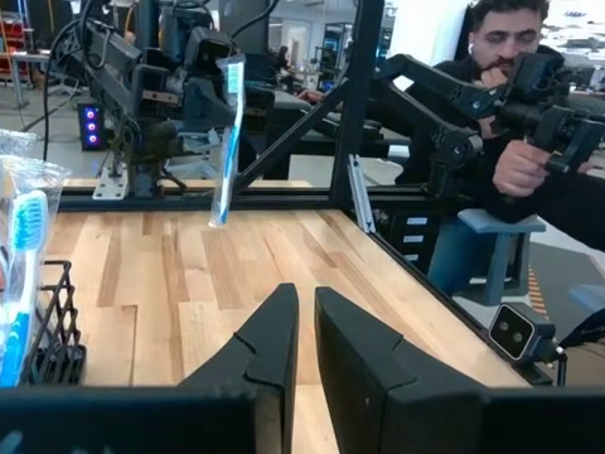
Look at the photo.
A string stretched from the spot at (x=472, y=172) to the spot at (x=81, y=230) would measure 760 mm.
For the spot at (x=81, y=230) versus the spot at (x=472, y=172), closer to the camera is the spot at (x=81, y=230).
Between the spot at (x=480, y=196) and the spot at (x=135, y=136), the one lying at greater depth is the spot at (x=480, y=196).
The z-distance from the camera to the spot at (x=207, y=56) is 479 mm.
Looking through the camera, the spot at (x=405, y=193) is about 880 mm away.
